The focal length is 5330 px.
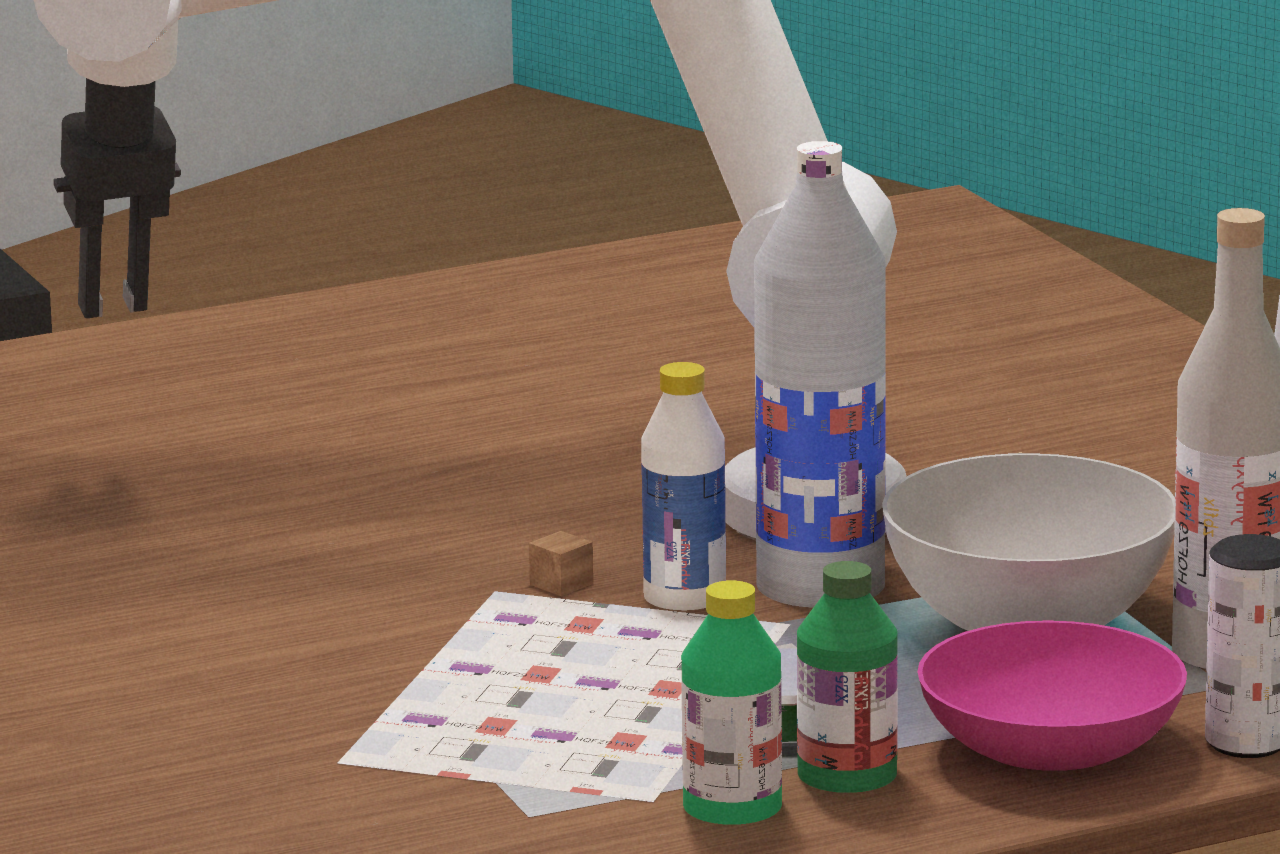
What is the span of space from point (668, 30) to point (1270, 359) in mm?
490

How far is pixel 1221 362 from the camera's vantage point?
3424 mm

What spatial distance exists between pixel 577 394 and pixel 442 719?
0.610 m

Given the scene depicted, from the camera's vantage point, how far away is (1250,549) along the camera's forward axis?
3.327 m

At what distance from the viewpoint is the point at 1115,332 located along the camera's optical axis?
13.477 feet

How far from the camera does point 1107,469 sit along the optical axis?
11.856ft

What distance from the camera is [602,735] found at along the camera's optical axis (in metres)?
3.402

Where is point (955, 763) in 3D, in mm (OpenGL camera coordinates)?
(199, -212, -3355)

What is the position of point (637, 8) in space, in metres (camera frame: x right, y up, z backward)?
(-0.004, 0.586, -7.462)

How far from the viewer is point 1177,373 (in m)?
4.020

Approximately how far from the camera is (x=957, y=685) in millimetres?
3406

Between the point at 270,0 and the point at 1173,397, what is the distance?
2.549ft

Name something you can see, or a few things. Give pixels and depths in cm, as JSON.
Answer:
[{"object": "bowl", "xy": [1029, 518], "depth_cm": 363.5}]

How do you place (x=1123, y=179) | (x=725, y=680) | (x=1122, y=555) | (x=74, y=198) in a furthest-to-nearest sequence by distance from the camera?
(x=1123, y=179) > (x=74, y=198) > (x=1122, y=555) > (x=725, y=680)

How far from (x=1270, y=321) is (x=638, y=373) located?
2744 millimetres

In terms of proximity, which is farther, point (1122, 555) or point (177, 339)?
point (177, 339)

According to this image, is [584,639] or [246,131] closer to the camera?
[584,639]

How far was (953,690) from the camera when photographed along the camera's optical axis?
3.401 meters
